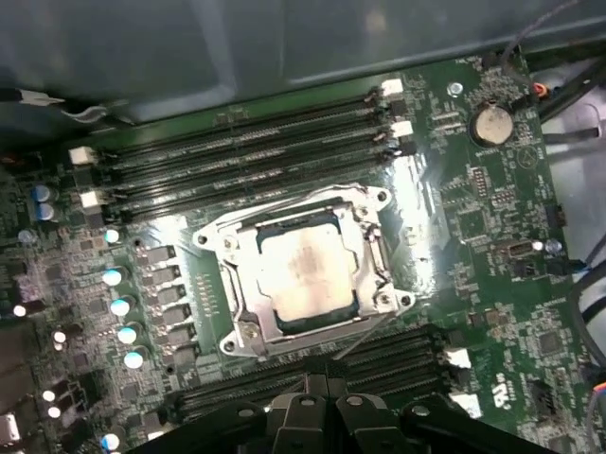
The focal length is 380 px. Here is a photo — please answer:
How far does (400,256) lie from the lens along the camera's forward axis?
0.657 feet

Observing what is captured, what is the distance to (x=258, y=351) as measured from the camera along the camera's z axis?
19.3 cm

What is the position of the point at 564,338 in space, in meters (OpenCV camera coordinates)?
(0.148, 0.060, 0.209)

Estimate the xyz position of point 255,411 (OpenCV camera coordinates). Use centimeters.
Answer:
(-1.4, 5.2, 10.7)

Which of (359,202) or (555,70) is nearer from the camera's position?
(359,202)

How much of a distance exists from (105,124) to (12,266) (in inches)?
3.33

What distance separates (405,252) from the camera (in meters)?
0.20

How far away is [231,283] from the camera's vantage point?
18.9cm

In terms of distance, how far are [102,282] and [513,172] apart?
226 millimetres

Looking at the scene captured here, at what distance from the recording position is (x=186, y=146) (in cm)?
18.9

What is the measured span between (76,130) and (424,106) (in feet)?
0.58

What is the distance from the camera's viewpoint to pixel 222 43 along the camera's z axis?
0.451 ft

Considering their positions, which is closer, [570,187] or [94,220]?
[94,220]

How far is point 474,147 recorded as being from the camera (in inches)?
7.99

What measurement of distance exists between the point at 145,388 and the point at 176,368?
0.02 metres

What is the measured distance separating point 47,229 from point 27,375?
0.238 feet

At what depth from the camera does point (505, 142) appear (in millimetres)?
199

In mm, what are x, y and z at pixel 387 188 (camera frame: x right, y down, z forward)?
(45, -23, 199)

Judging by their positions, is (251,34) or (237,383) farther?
(237,383)

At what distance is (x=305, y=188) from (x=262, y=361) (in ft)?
0.30

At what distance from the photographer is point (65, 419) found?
7.27 inches

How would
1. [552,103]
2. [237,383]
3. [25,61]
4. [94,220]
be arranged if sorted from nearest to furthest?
[25,61], [94,220], [237,383], [552,103]

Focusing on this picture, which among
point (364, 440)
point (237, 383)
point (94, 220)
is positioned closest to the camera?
point (364, 440)
